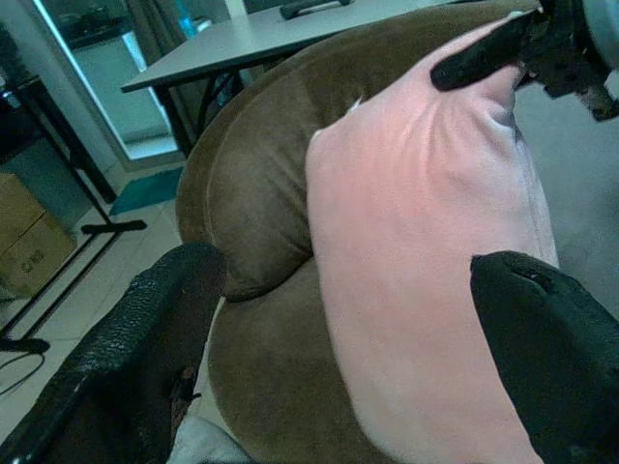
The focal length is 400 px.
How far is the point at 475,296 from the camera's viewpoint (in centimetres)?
10.3

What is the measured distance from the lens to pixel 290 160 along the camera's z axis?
72.8 centimetres

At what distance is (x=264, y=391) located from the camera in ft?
1.887

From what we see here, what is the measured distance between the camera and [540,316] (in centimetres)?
7.4

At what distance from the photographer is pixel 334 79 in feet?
2.380

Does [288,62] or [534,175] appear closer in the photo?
[534,175]

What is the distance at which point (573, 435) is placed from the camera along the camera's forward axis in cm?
6.5

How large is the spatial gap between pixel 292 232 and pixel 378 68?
339 millimetres

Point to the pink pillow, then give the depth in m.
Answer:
(426, 252), 0.358 m

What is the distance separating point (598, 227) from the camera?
441 millimetres

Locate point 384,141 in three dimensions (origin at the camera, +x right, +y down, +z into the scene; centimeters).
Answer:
(7.2, -9.2, 40.1)

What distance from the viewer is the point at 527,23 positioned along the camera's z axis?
0.254 meters

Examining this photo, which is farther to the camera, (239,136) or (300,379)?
(239,136)

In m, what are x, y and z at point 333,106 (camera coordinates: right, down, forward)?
(0.036, -0.232, 0.728)

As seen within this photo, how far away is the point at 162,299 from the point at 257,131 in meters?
0.672

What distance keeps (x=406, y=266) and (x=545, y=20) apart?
217 mm

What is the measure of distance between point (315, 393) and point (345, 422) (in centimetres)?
5.8

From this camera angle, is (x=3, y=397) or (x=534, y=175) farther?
(x=3, y=397)
